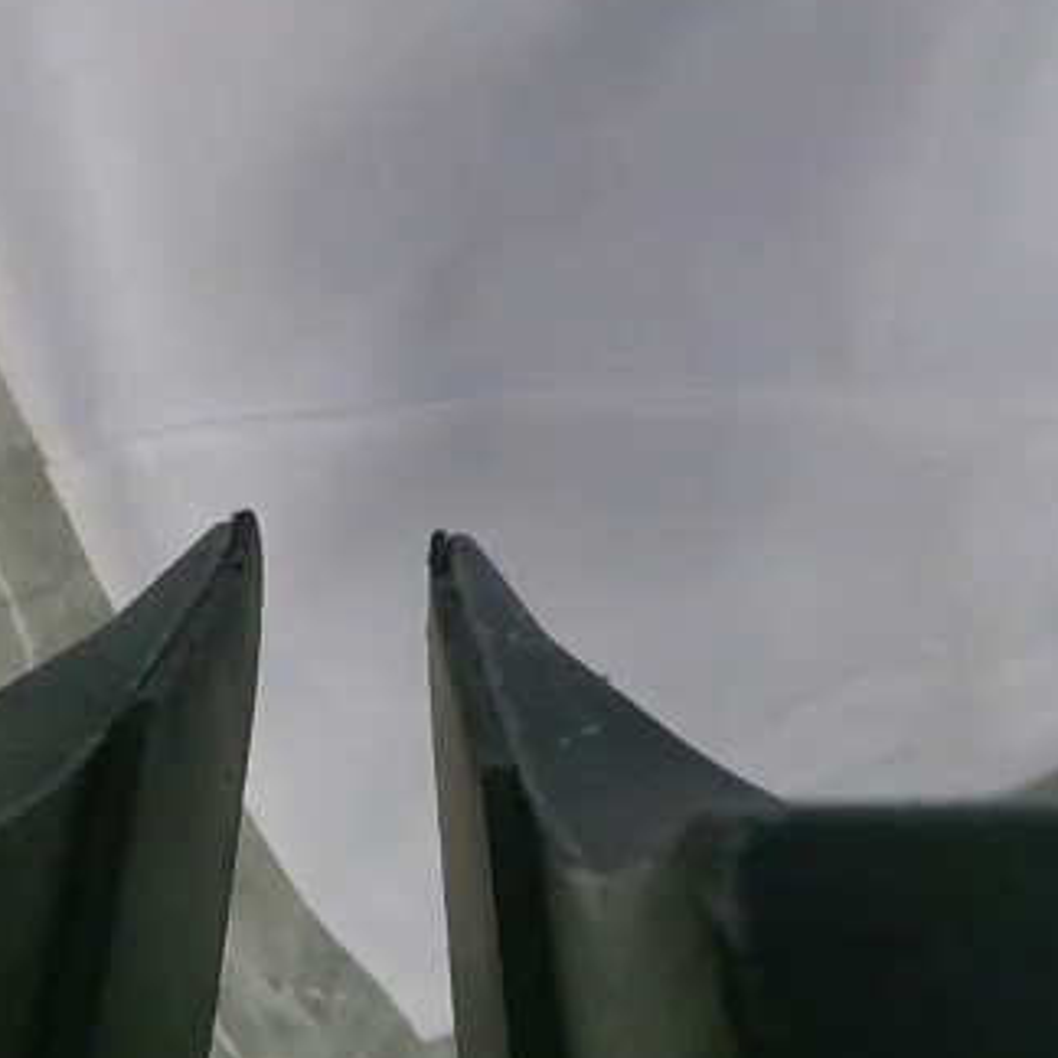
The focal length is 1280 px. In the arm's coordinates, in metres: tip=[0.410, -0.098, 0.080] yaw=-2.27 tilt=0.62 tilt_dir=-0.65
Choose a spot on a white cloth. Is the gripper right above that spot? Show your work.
White cloth: at (742, 119)
Where the gripper would land: (375, 408)
Error right in the image ~ 0.057 m
Error up in the image ~ 0.048 m
Image right, in the arm's axes = (cos(yaw), sin(yaw)) = (cos(-2.27), sin(-2.27)) = (-0.644, -0.765)
Image up, in the arm's axes = (-sin(yaw), cos(yaw)) = (0.765, -0.644)
Move = error right * image right + error up * image up = 0.057 * (-0.644, -0.765) + 0.048 * (0.765, -0.644) = (0.000, -0.075) m
Target = tip + move = (0.410, -0.098) + (0.000, -0.075) = (0.410, -0.173) m
Length of the move = sqrt(0.000**2 + (-0.075)**2) = 0.075 m
Lined up (within 0.02 m)? 0.075 >= 0.02, so no
